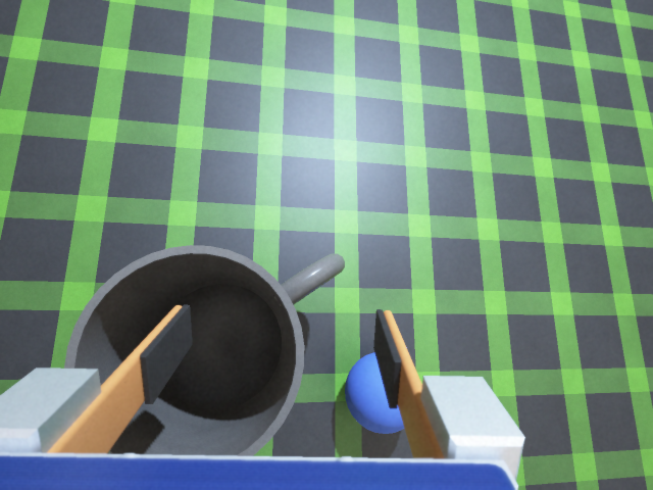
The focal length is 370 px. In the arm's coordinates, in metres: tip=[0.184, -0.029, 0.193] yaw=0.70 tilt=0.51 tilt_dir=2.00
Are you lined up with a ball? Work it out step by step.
Ball: at (370, 398)
Where the gripper would land: (274, 327)
Offset right in the image ~ 0.051 m
Offset up in the image ~ -0.035 m
Image right, in the arm's axes = (cos(yaw), sin(yaw)) = (cos(0.70), sin(0.70)) = (0.765, 0.644)
Image up, in the arm's axes = (-sin(yaw), cos(yaw)) = (-0.644, 0.765)
Move = offset right * image right + offset up * image up = 0.051 * (0.765, 0.644) + (-0.035) * (-0.644, 0.765) = (0.062, 0.006) m
Goal = tip + move = (0.184, -0.029) + (0.062, 0.006) = (0.246, -0.023) m
Length of the move = sqrt(0.062**2 + 0.006**2) = 0.062 m
Lined up (within 0.02 m)? 0.062 >= 0.02, so no
